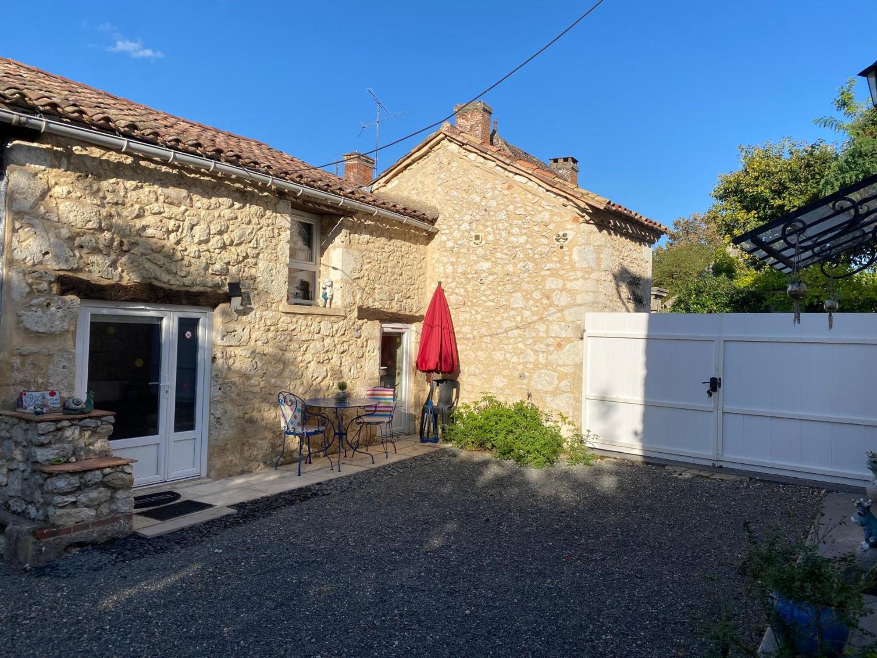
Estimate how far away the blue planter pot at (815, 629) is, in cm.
268.8
